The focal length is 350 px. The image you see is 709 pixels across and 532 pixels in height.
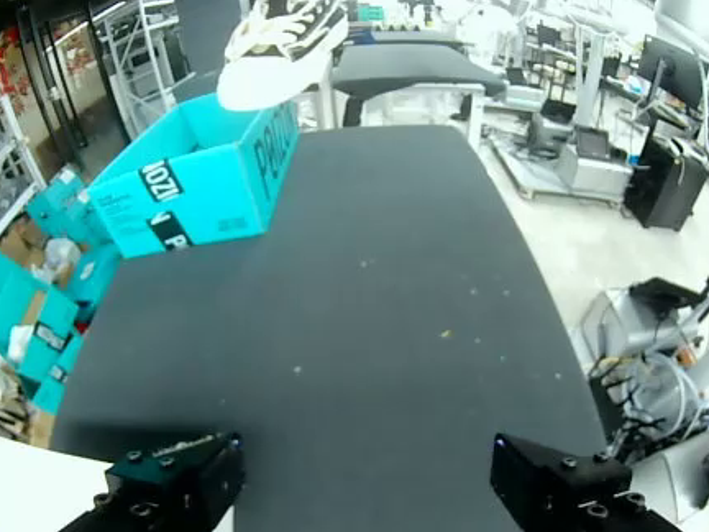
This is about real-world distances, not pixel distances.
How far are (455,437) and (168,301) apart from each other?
414mm

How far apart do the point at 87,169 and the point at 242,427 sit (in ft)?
11.650

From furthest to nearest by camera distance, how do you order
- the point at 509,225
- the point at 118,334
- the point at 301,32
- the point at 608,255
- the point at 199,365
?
the point at 608,255 > the point at 509,225 > the point at 118,334 > the point at 199,365 > the point at 301,32

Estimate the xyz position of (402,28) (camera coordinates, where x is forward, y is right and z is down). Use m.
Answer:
(2.954, 0.459, -2.482)

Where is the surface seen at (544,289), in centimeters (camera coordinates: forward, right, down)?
(40.2, 24.5, 2.4)

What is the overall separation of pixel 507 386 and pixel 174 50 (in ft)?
12.475

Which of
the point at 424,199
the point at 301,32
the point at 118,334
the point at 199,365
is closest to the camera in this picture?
the point at 301,32

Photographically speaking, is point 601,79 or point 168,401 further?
point 601,79

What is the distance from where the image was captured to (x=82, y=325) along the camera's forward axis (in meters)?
1.266

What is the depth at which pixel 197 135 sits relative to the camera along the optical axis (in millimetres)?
780

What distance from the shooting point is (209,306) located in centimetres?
43.0

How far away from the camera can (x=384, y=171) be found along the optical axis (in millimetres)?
635

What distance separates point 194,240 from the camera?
0.521 metres

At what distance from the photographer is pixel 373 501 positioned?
248 millimetres

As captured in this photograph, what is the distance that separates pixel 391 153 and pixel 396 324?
42.9 centimetres

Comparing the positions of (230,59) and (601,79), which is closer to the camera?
(230,59)

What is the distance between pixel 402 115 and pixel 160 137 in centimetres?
230.3

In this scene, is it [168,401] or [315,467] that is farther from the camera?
[168,401]

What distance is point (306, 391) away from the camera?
0.333 meters

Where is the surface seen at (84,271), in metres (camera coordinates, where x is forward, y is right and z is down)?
(1.439, -1.433, -0.036)

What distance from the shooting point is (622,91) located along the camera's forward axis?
1.580 metres

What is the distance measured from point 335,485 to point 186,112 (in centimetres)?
85.0

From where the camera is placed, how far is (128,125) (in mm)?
2953
